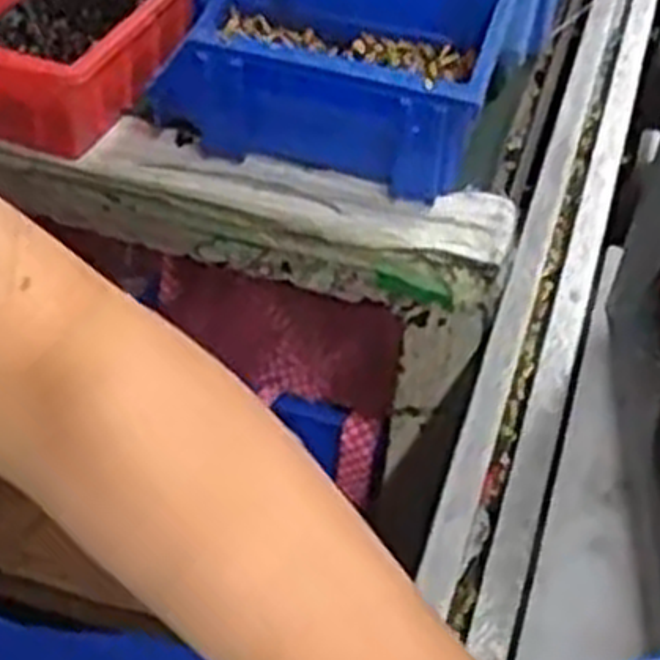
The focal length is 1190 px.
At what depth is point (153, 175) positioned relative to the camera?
1.882ft

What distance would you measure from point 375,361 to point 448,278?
201mm

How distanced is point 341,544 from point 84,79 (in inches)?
11.52

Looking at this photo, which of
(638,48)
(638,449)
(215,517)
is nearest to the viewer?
(215,517)

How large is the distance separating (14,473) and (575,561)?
0.730ft

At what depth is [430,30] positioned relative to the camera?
0.595 meters

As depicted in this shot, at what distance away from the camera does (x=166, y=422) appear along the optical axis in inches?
13.93

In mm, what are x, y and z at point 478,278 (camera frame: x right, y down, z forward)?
(67, -23, 539)

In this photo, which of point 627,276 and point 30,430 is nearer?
point 30,430

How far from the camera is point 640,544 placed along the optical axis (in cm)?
46.9

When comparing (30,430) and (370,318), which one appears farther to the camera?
(370,318)

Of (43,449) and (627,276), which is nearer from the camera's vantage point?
(43,449)

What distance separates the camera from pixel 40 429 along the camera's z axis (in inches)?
14.07

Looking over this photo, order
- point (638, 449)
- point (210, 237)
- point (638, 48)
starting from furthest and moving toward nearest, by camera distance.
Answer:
1. point (638, 48)
2. point (210, 237)
3. point (638, 449)

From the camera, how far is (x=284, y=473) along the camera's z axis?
0.355 meters

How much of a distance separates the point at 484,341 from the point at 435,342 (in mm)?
37

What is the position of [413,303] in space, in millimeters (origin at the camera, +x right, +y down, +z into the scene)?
(39, -13, 561)

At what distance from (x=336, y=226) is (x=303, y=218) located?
0.053 feet

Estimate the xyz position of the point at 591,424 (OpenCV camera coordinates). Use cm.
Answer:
(11.3, 4.1, 51.6)

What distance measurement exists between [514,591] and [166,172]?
258mm

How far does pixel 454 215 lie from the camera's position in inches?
22.18

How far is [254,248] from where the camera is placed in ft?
1.879

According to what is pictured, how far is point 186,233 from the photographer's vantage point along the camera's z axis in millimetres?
576
